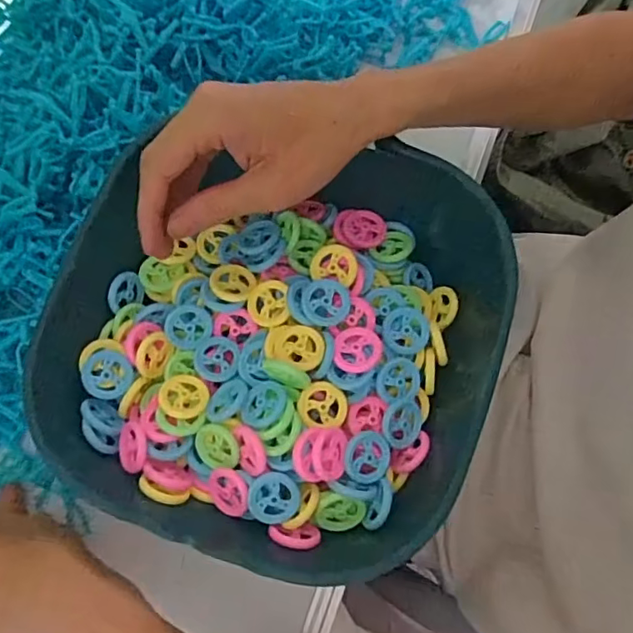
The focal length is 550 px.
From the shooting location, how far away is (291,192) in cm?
28.2

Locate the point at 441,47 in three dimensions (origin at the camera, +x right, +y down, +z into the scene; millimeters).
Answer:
(102, -220, 446)

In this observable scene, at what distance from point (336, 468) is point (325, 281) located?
4.38 inches

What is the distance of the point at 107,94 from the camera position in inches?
15.32

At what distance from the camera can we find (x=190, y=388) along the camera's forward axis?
1.104 feet

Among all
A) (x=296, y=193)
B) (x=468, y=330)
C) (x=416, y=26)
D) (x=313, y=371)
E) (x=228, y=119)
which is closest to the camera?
(x=228, y=119)

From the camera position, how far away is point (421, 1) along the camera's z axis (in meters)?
0.44

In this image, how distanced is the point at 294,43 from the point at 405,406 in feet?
0.92

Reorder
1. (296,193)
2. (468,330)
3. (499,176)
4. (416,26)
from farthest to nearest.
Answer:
1. (499,176)
2. (416,26)
3. (468,330)
4. (296,193)

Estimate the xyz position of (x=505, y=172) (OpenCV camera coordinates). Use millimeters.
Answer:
(238, -182, 689)

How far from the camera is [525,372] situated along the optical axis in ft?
1.45

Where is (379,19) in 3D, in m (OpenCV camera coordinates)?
(0.050, -0.238, 0.437)

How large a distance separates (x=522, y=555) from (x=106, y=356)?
309mm

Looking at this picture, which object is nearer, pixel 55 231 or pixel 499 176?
pixel 55 231

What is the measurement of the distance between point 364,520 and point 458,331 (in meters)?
0.14

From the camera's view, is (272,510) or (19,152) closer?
(272,510)

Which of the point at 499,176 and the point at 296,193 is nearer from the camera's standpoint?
the point at 296,193

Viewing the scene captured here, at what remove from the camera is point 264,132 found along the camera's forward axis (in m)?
0.26

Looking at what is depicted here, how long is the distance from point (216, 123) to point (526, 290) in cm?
31.1

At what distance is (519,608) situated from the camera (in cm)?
35.1

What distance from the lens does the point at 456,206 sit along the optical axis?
15.21 inches

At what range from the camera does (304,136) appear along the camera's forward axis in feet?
0.88

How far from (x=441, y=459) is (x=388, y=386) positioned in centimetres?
5.3
